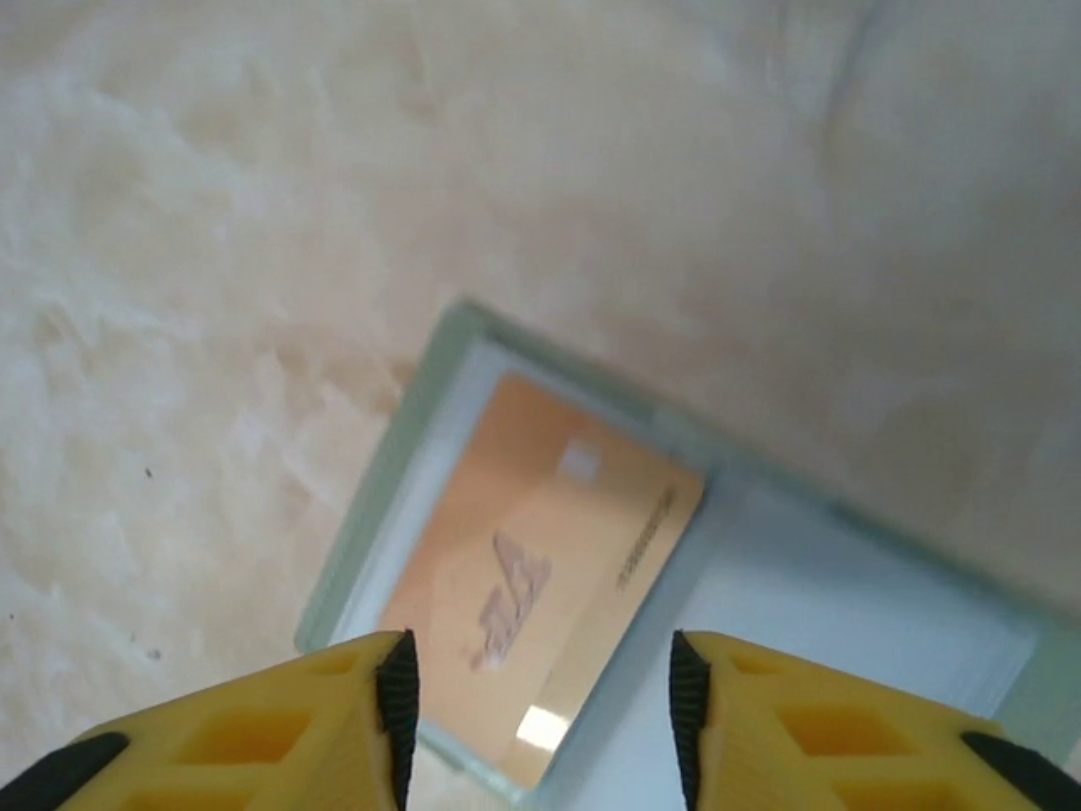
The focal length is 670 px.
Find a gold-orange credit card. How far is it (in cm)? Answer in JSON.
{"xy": [561, 516], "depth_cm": 15.5}
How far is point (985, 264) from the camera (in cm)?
13.4
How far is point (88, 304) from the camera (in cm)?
20.9
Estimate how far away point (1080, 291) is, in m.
0.129
